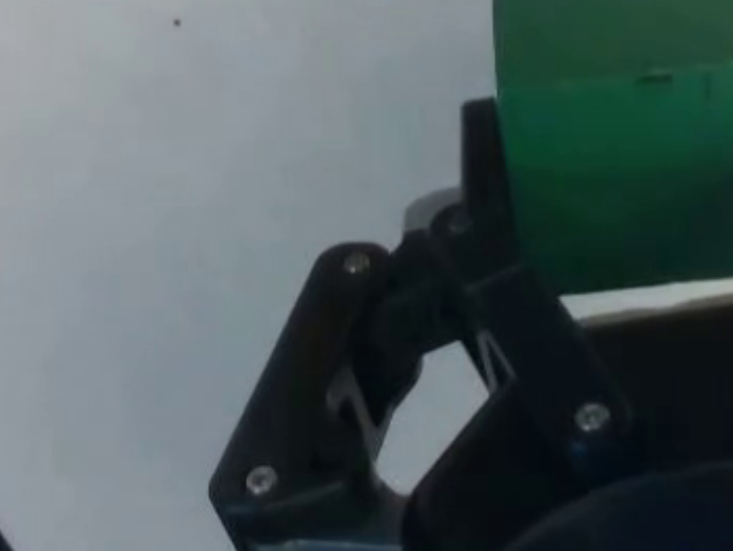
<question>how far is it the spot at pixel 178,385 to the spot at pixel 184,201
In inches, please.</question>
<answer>3.8 in</answer>
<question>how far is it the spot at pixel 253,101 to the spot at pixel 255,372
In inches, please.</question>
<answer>5.1 in</answer>
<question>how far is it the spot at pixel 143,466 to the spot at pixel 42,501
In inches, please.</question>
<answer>2.3 in</answer>
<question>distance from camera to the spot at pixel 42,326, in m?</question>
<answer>0.525 m</answer>
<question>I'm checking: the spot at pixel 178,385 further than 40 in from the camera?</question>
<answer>no</answer>
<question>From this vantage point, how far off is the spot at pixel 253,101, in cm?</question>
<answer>44.1 cm</answer>
